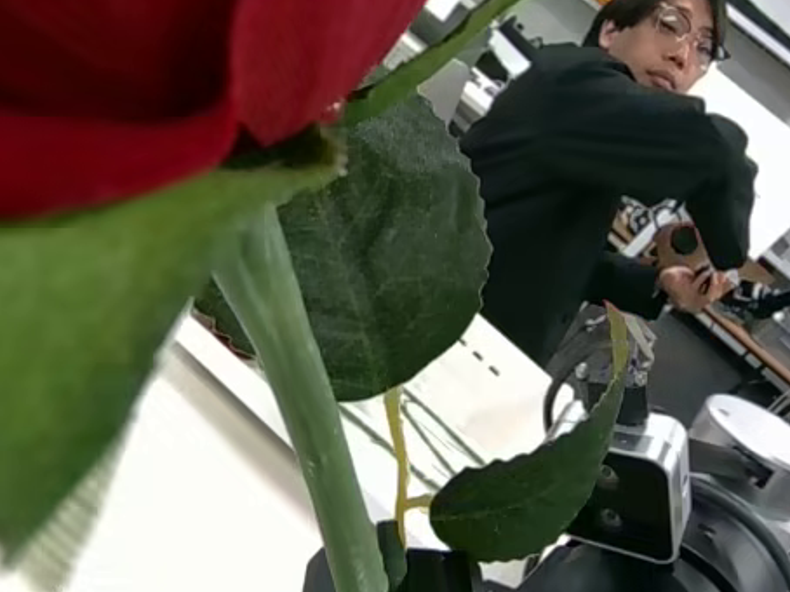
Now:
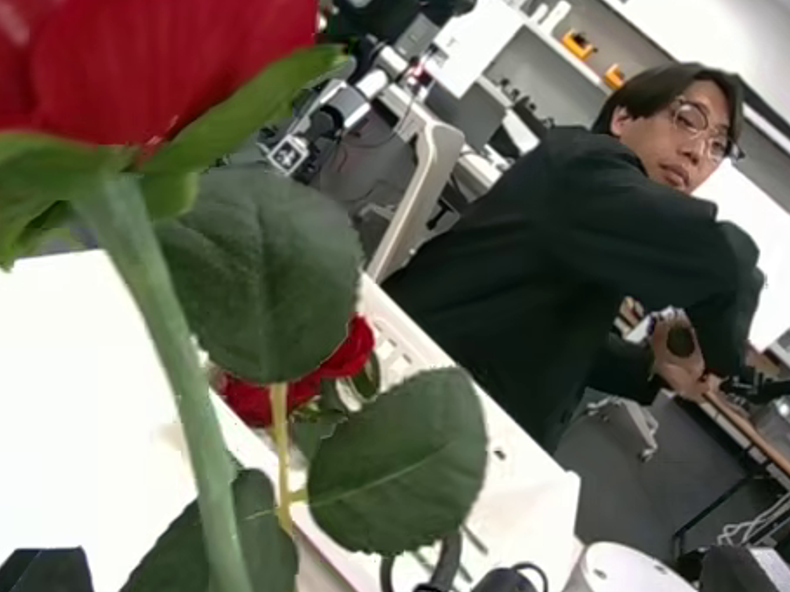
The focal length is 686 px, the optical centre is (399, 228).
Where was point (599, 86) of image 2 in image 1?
[588, 1]
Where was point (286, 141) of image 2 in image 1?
hidden
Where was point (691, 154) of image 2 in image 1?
[676, 58]
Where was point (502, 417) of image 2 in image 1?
[494, 335]
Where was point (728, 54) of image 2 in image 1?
out of view
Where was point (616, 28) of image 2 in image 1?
out of view
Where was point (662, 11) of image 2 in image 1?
out of view
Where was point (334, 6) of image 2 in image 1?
out of view
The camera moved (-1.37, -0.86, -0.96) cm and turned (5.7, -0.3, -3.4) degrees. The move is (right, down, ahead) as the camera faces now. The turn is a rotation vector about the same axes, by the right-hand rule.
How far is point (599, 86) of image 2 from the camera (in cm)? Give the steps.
Same point in image 1: (588, 1)
Lens distortion: small
Without the rotation = (588, 1) rotated by (-5.7, 0.3, 3.4) degrees = (598, 86)
Disparity in x = 598 - 599 = -1 px, too small to triangulate
Depth: about 507.1 cm
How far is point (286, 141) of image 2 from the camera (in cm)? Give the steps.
Same point in image 1: hidden, so can't triangulate
Depth: about 197.7 cm
